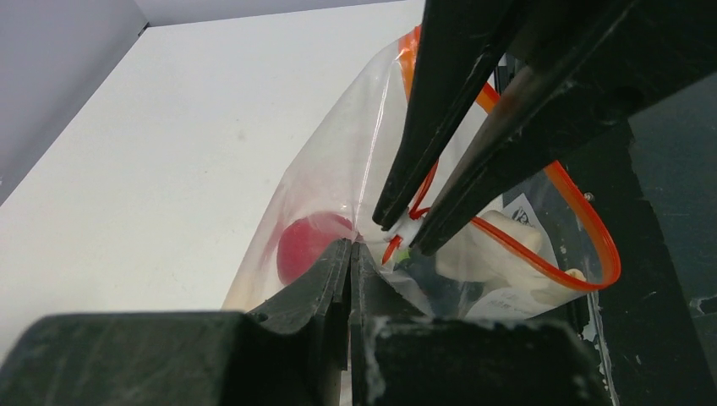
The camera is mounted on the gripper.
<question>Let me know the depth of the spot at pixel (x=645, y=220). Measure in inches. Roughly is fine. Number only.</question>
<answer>14</answer>
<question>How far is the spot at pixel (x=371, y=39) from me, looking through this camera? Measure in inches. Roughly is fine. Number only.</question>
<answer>24</answer>
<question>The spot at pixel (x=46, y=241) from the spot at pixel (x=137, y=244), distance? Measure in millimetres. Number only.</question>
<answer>143</answer>
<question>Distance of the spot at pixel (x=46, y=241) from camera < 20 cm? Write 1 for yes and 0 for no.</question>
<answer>0</answer>
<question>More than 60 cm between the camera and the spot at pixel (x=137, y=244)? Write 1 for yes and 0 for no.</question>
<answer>0</answer>
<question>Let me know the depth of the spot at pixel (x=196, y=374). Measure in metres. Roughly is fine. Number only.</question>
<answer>0.03</answer>
